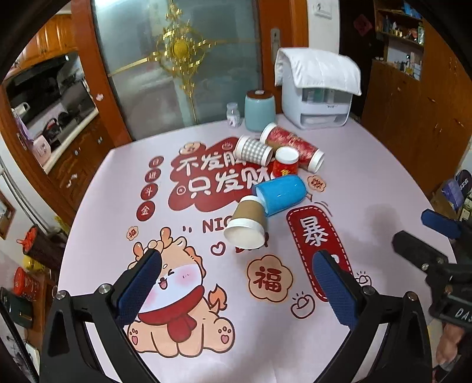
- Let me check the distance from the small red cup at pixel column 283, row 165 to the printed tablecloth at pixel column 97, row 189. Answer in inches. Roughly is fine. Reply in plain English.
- Straight-line distance, the small red cup at pixel column 283, row 165 to the printed tablecloth at pixel column 97, row 189: 24 in.
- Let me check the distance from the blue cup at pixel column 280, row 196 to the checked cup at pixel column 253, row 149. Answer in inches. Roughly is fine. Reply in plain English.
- Straight-line distance, the blue cup at pixel column 280, row 196 to the checked cup at pixel column 253, row 149: 7 in.
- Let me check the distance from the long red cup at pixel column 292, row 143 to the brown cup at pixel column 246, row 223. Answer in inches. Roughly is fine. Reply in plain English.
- Straight-line distance, the long red cup at pixel column 292, row 143 to the brown cup at pixel column 246, row 223: 10 in.
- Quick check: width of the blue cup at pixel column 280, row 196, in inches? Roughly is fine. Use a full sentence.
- The blue cup at pixel column 280, row 196 is approximately 3 in in width.
